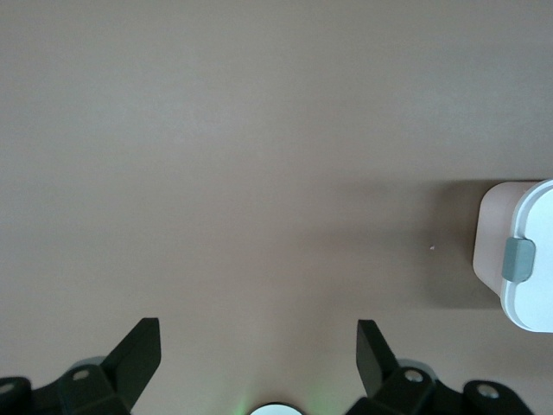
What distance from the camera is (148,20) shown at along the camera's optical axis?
1.849 feet

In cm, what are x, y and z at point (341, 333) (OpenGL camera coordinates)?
(12.6, -24.6, -67.4)

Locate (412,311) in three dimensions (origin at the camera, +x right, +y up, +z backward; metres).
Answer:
(0.265, -0.200, -0.663)

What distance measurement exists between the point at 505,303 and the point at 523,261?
0.071 meters

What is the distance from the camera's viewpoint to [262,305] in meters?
0.664

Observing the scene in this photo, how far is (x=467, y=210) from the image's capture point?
0.622 meters

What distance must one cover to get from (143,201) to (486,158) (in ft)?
2.084

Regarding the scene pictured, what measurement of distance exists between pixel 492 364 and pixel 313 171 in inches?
21.54

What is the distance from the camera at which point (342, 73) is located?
0.577 meters

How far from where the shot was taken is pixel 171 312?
0.669 meters

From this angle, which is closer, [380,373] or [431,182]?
[380,373]

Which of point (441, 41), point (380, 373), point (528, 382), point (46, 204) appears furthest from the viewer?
point (528, 382)

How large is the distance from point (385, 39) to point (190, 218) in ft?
1.536

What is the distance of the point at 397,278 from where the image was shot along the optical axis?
0.650m

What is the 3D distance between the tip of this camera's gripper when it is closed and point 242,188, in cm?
46.9

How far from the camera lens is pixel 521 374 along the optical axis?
0.689 metres

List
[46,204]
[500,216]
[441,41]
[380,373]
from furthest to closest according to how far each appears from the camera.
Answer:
1. [46,204]
2. [441,41]
3. [500,216]
4. [380,373]

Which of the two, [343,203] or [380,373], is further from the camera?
[343,203]

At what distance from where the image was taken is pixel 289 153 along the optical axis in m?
0.605

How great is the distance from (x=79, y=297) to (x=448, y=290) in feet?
2.409

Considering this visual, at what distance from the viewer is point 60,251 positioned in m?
0.646

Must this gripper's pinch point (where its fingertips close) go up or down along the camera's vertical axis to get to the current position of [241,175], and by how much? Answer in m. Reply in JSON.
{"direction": "up", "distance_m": 0.128}

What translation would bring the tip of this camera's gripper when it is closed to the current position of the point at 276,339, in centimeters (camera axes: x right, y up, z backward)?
(0.6, -19.8, -51.4)

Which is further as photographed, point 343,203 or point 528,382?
point 528,382

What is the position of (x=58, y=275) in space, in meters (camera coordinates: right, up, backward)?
(-0.437, -0.127, -0.656)

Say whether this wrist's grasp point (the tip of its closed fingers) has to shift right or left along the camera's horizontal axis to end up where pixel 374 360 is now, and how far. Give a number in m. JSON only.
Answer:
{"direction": "right", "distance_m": 0.044}

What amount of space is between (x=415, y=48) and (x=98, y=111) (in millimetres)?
566
